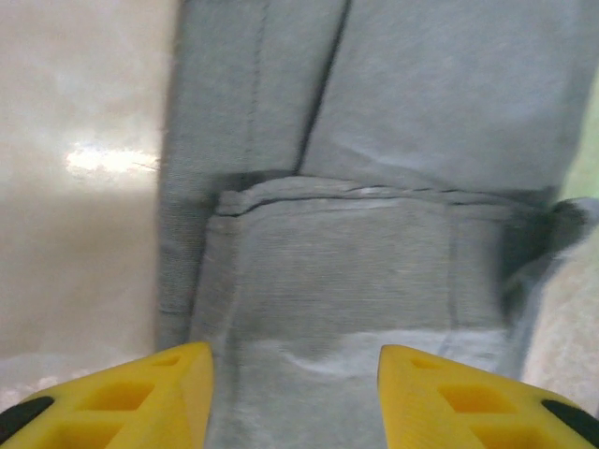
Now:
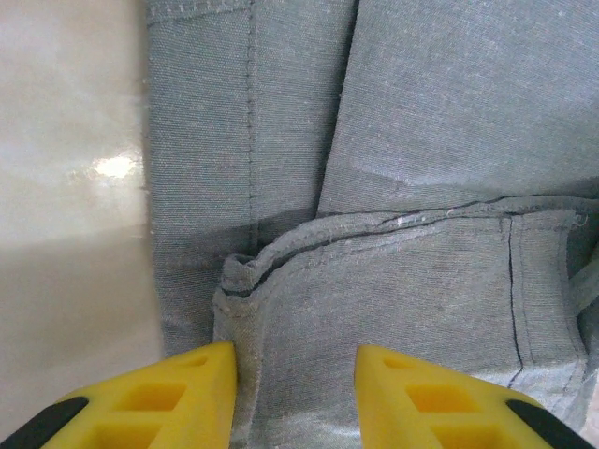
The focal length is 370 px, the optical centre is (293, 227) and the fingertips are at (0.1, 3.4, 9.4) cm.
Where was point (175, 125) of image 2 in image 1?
[196, 81]
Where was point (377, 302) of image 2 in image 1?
[341, 258]
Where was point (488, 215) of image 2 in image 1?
[437, 201]
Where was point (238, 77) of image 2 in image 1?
[250, 51]
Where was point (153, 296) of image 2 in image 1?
[157, 221]
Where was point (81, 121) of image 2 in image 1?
[123, 65]
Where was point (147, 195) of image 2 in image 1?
[165, 135]
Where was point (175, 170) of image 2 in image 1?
[191, 117]
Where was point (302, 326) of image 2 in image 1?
[277, 266]
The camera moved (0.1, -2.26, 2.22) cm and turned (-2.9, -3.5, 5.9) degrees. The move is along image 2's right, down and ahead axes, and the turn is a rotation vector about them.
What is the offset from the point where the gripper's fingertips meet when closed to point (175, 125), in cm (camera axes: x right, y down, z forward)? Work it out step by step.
Same point in image 1: (196, 81)
Lens distortion: small
Without the rotation = (196, 81) rotated by (2.9, 3.5, -5.9) degrees = (203, 71)
Shift in y = 71 - 125 = -54 px
Pixels from centre = 71 - 227 = -156 px
Depth = (focal length · move down - pixels from centre · move ahead) / shift = (370 · (-2.26) - (-156) · 2.22) / (-54) = (-836.2 - (-346.32)) / (-54) = -489.88 / (-54) = 9.1 cm
Right of the camera = (x - centre x) · depth / focal length = (175 - 293) · 9.1 / 370 = -2.9 cm
Down from the camera = (y - centre y) · depth / focal length = (125 - 227) · 9.1 / 370 = -2.5 cm
Offset = (right, down, depth) - fingertips = (-2.9, -2.5, 9.1) - (0.1, 3.4, 9.4) = (-3.0, -5.9, -0.3) cm
Between the fingers? no
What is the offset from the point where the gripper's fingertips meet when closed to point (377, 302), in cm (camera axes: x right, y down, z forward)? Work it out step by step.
Same point in image 1: (341, 258)
Lens distortion: small
Without the rotation = (341, 258) rotated by (2.9, 3.5, -5.9) degrees = (366, 233)
Shift in y = 233 - 302 = -69 px
Pixels from centre = 233 - 227 = 6 px
Depth = (focal length · move down - pixels from centre · move ahead) / shift = (370 · (-2.26) - 6 · 2.22) / (-69) = (-836.2 - 13.32) / (-69) = -849.52 / (-69) = 12.3 cm
Right of the camera = (x - centre x) · depth / focal length = (377 - 293) · 12.3 / 370 = 2.8 cm
Down from the camera = (y - centre y) · depth / focal length = (302 - 227) · 12.3 / 370 = 2.5 cm
Offset = (right, down, depth) - fingertips = (2.8, 2.5, 12.3) - (0.1, 3.4, 9.4) = (2.7, -0.9, 2.9) cm
Between the fingers? no
